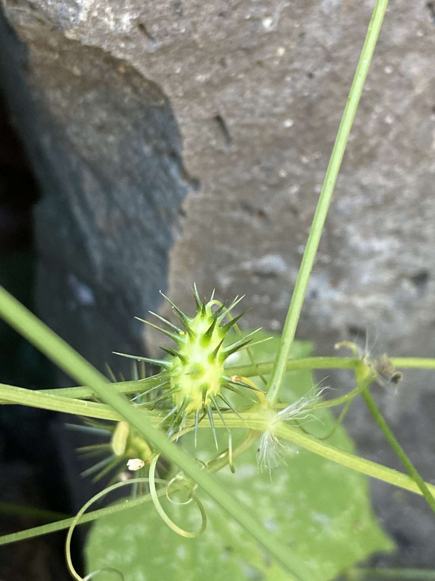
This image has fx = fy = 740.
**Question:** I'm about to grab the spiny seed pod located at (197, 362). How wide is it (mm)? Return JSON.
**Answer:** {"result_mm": 28}

